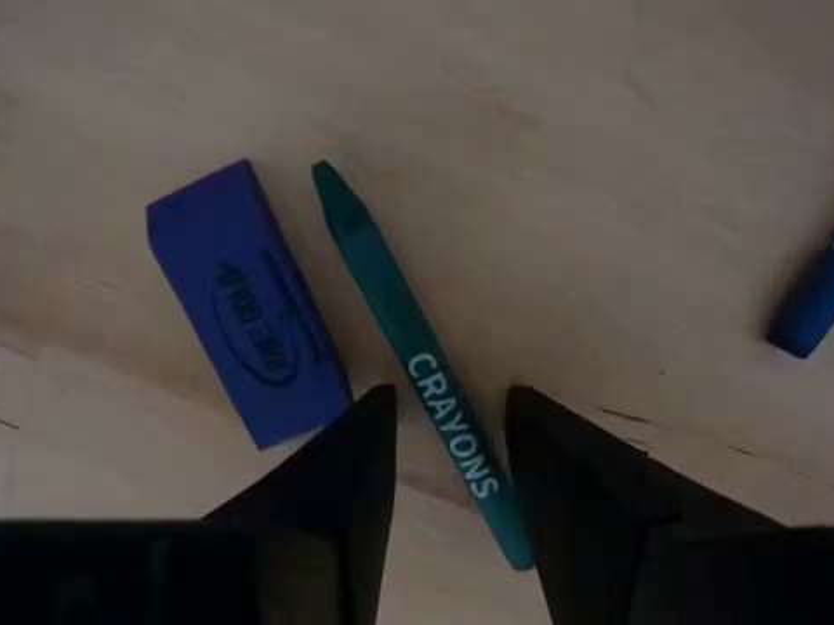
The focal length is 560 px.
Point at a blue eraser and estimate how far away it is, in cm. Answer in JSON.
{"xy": [244, 330], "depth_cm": 10.3}
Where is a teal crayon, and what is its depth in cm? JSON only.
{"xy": [428, 370], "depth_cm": 10.5}
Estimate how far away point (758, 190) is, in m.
0.099
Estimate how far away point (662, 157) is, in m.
0.098
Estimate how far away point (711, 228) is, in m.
0.101
